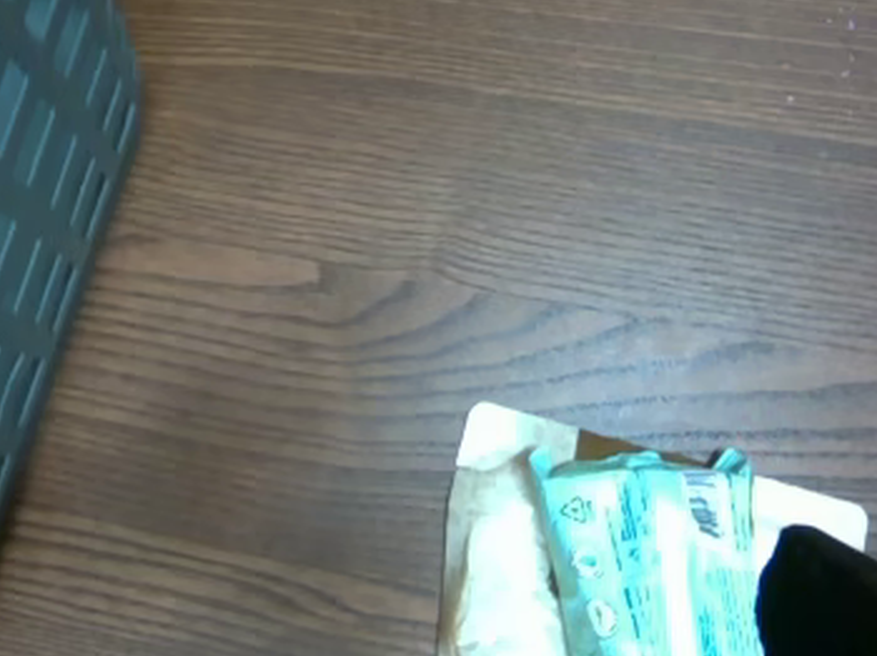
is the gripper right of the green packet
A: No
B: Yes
A: No
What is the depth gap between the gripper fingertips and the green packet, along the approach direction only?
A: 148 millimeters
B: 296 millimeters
A: 148 millimeters
